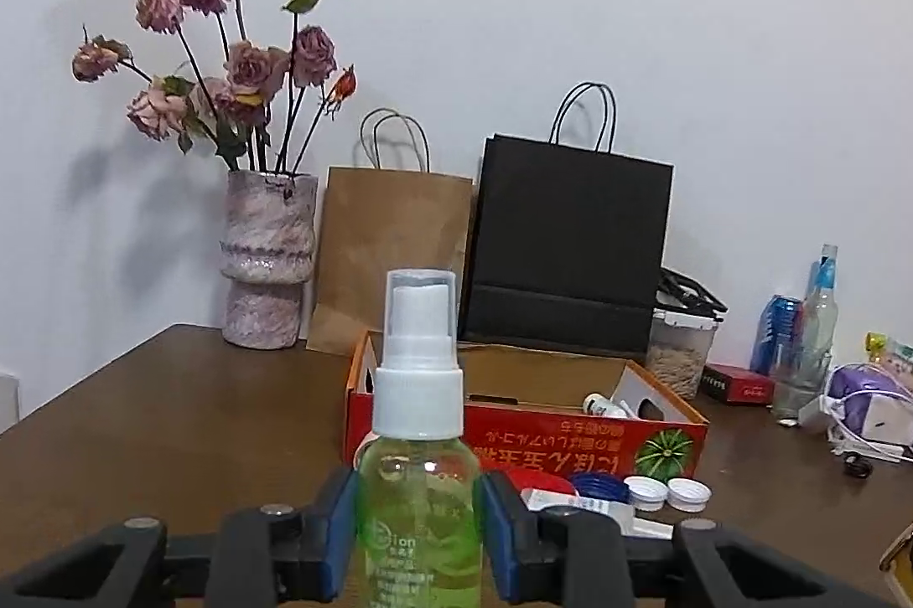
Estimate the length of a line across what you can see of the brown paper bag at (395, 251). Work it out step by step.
Physical size ≈ 20.7 cm
Edge pixels: (320, 243), (464, 260)
Size in pixels = sqrt((464 - 320)^2 + (260 - 243)^2) = 145 px
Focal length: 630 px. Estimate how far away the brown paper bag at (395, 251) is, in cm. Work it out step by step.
Distance = focal length * physical size / size in pixels = 630 * 20.7 / 145 = 89.9 cm
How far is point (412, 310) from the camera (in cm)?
15.2
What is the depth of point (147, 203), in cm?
91.4
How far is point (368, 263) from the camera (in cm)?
86.5
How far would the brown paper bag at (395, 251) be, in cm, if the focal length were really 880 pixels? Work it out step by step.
Distance = focal length * physical size / size in pixels = 880 * 20.7 / 145 = 125.6 cm
